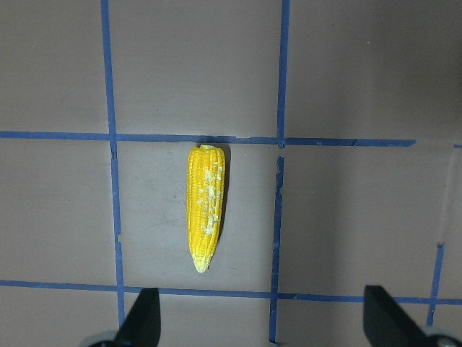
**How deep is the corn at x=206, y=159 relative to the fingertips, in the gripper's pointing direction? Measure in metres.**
It's 0.281 m.

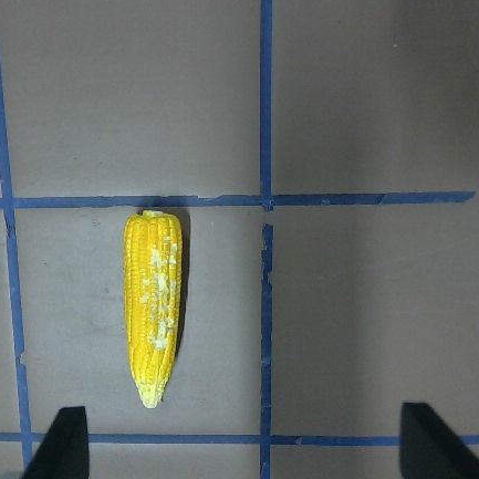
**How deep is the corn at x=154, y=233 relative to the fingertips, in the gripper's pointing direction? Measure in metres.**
It's 0.275 m.

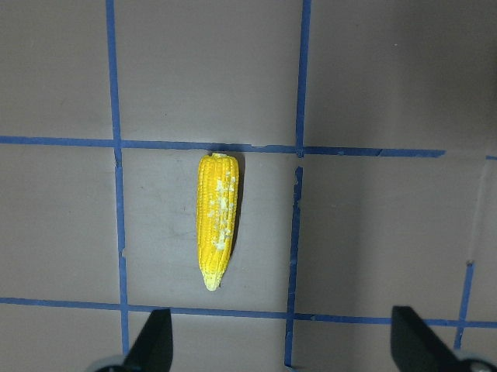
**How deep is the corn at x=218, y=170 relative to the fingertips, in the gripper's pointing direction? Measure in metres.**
It's 0.277 m.

